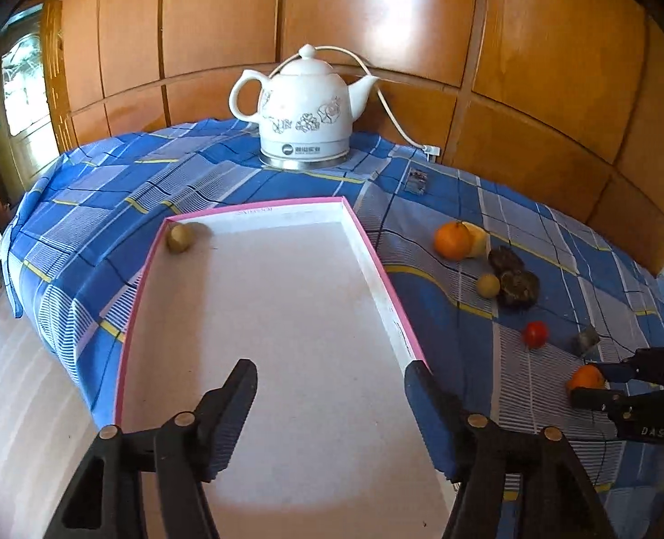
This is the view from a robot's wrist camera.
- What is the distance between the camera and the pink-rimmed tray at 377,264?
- 211 mm
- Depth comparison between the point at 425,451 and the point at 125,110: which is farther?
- The point at 125,110
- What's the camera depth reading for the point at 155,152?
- 492 mm
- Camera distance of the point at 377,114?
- 499 mm
